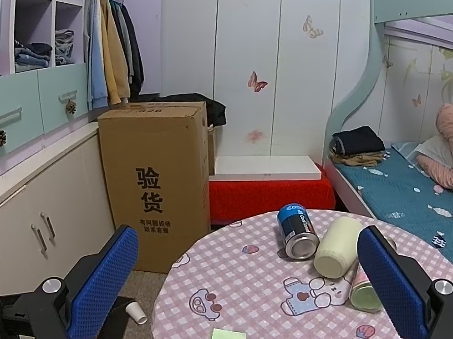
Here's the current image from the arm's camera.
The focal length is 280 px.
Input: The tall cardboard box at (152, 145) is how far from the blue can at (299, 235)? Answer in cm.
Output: About 79.2 cm.
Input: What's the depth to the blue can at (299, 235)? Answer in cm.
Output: About 47.7 cm.
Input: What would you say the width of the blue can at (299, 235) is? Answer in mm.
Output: About 57 mm.
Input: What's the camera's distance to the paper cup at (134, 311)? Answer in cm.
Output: About 103.6 cm.
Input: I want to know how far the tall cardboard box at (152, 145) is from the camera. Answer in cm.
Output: About 108.8 cm.
